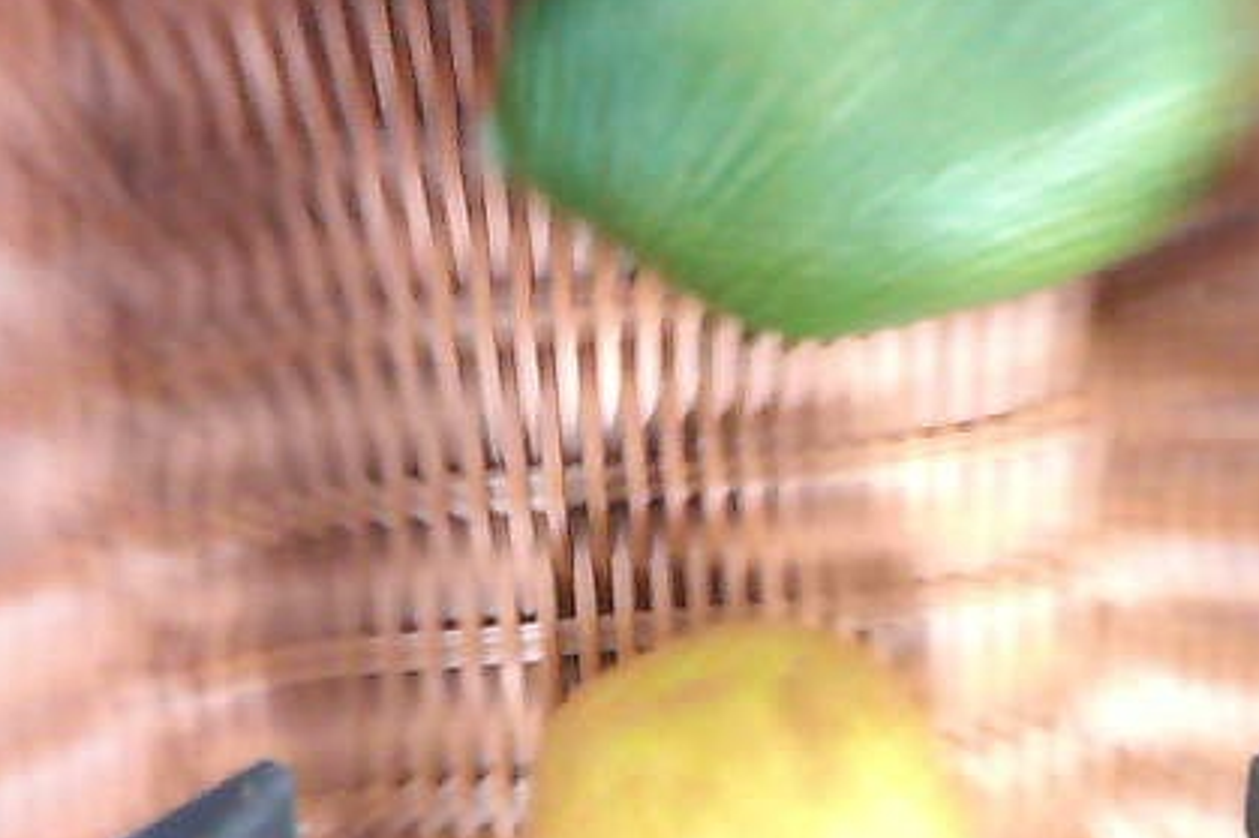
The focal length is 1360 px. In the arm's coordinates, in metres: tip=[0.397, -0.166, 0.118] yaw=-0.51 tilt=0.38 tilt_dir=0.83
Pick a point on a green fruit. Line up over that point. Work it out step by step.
Green fruit: pixel (890, 43)
Where the gripper would land: (753, 714)
Offset right in the picture ≈ 0.015 m
Offset up in the picture ≈ 0.077 m
Picture right, in the arm's axes = (cos(yaw), sin(yaw)) = (cos(-0.51), sin(-0.51)) = (0.873, -0.488)
Picture up, in the arm's axes = (-sin(yaw), cos(yaw)) = (0.488, 0.873)
Move = offset right × picture right + offset up × picture up = 0.015 × (0.873, -0.488) + 0.077 × (0.488, 0.873) = (0.051, 0.060) m
Target = tip + move = (0.397, -0.166) + (0.051, 0.060) = (0.448, -0.106) m
Length of the move = √(0.051² + 0.060²) = 0.079 m
Lined up before moving (within 0.02 m)? 0.079 ≥ 0.02, so no
